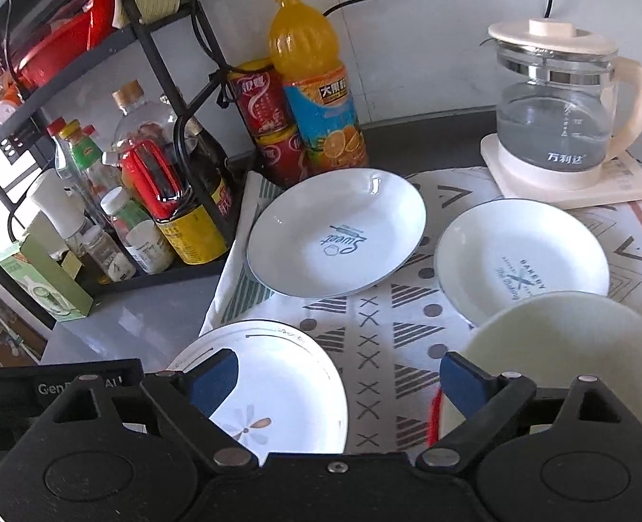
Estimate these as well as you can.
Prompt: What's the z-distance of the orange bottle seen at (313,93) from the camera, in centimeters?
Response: 38.3 centimeters

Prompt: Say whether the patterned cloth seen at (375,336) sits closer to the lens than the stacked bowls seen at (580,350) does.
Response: no

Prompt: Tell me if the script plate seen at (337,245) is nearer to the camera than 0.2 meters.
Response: no

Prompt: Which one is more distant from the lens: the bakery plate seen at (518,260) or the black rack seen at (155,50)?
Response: the bakery plate

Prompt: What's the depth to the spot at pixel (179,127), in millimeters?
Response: 315 millimeters

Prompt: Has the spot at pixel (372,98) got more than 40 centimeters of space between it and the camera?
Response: yes

